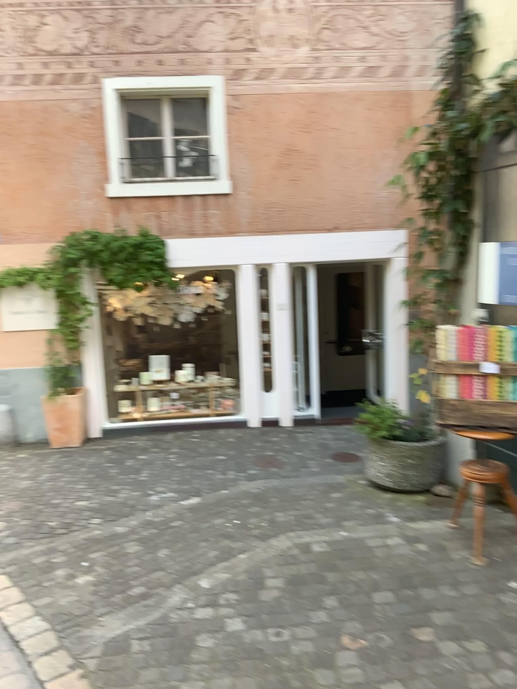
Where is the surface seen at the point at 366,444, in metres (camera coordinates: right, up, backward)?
(0.87, -0.83, -4.72)

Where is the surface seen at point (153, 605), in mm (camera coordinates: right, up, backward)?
(-522, -1295, -2834)

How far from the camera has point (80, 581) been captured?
10.5ft

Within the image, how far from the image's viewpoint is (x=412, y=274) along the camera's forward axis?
4930mm

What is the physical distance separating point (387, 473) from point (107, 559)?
224 cm

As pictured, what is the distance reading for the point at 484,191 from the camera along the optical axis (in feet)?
13.6

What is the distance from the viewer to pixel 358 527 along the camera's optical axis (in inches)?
144

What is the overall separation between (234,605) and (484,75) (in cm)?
384

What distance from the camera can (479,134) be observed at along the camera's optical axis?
13.5ft

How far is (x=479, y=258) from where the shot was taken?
4223 millimetres

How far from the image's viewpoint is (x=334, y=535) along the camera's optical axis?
3475mm

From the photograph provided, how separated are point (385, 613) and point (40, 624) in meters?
1.63

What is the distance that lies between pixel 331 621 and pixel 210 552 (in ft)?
3.49

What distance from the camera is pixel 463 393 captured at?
3.04 meters

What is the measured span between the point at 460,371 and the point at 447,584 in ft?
3.49

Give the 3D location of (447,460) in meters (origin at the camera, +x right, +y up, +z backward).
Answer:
(1.44, -0.90, -4.42)

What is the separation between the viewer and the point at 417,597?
2723 mm
